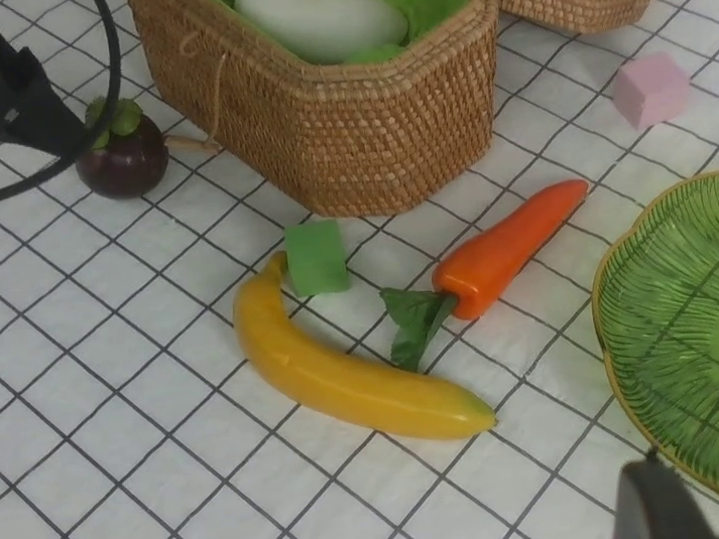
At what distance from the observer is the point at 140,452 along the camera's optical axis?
1.752ft

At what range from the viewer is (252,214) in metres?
0.641

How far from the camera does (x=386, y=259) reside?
60.7cm

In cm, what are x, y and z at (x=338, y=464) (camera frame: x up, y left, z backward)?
(-11.2, 1.2, -52.0)

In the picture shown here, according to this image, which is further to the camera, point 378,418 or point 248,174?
point 248,174

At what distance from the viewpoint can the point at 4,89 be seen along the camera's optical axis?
1.599 ft

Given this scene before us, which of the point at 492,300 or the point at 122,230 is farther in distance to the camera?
the point at 122,230

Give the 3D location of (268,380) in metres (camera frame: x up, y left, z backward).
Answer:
(-0.066, 0.054, -0.542)

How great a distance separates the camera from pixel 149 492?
0.519 meters

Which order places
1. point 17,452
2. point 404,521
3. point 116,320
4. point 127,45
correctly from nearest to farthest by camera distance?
point 404,521 → point 17,452 → point 116,320 → point 127,45

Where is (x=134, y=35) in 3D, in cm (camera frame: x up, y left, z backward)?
(19.5, 18.7, -77.2)

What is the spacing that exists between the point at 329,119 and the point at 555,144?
0.618 feet

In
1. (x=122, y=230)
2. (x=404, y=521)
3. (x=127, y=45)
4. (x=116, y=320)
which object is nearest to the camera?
(x=404, y=521)

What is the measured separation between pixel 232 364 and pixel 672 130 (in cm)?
35.0

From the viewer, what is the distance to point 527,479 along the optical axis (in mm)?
505

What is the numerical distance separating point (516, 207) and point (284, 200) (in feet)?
0.529

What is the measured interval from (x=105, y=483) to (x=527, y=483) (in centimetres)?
24.1

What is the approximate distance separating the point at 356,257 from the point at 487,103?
13.5 cm

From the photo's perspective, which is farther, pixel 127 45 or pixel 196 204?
pixel 127 45

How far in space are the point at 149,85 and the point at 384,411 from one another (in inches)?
14.36

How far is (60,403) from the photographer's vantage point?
559 millimetres

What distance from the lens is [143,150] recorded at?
0.625 m

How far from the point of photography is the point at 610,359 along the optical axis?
1.668 ft
